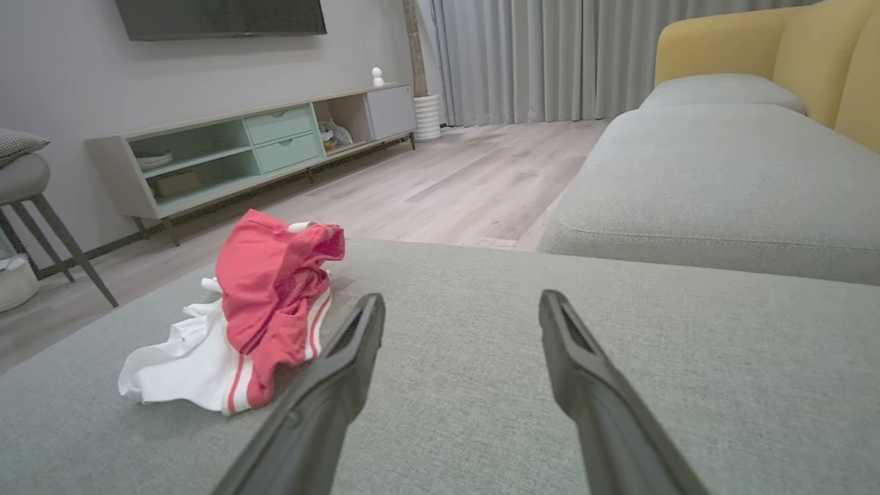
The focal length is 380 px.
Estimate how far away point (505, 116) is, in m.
3.65
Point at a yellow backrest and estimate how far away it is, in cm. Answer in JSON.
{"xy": [821, 34], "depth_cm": 126.0}
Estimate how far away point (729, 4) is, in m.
2.57
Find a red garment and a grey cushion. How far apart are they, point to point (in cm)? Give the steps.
Red garment: pixel (298, 291), depth ≈ 31.1 cm
Grey cushion: pixel (717, 186), depth ≈ 54.7 cm
Difference across the image ≈ 52.4 cm
Depth difference = 54.7 − 31.1 = 23.6 cm
Straight-line distance = √(difference across the image² + depth difference²) = √(52.4² + 23.6²) = 57.5 cm
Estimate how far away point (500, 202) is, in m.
1.69
